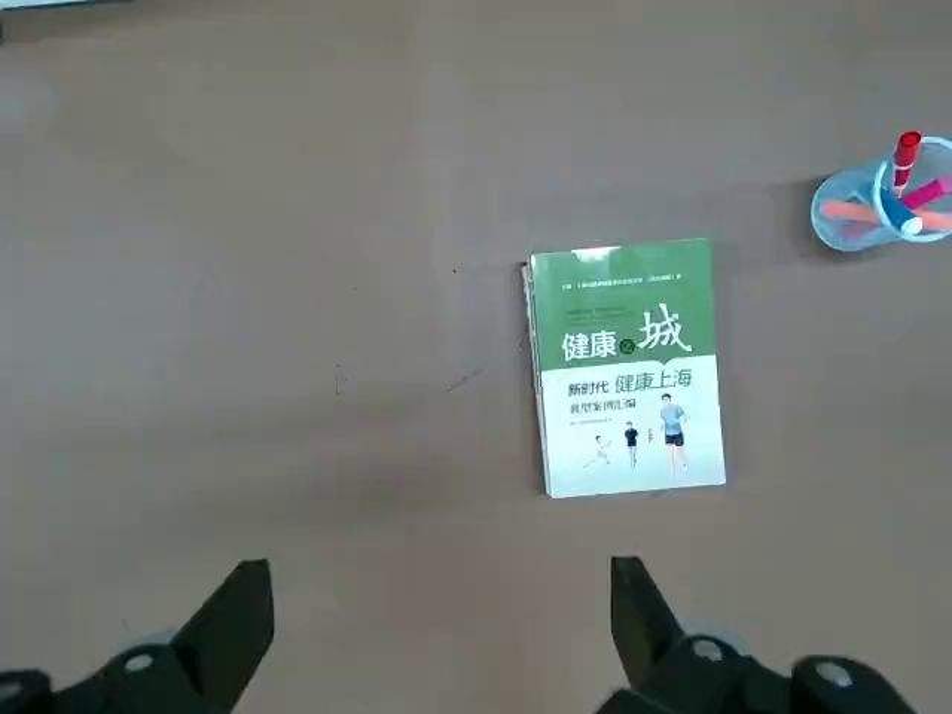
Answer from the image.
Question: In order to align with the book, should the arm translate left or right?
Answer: Right.

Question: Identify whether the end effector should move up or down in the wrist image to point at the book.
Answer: Up.

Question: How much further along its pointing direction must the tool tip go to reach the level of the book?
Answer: Approx. 40.6 cm.

